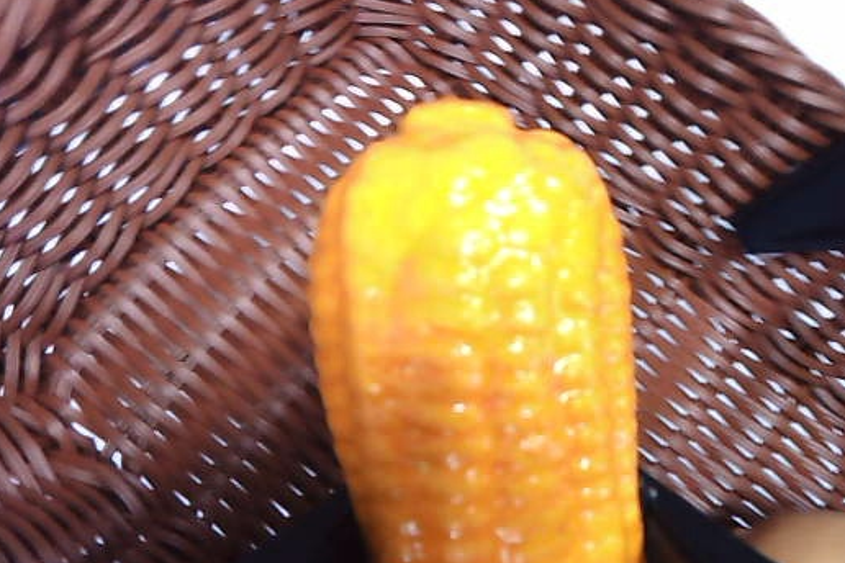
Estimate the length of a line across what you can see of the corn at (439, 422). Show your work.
Actual size ≈ 4.3 cm
Edge pixels: (332, 429), (634, 412)
Apparent size = √((634 - 332)² + (429 - 412)²) = 302 px
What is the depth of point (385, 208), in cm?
9.2
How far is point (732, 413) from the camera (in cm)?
19.7
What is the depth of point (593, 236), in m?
0.10
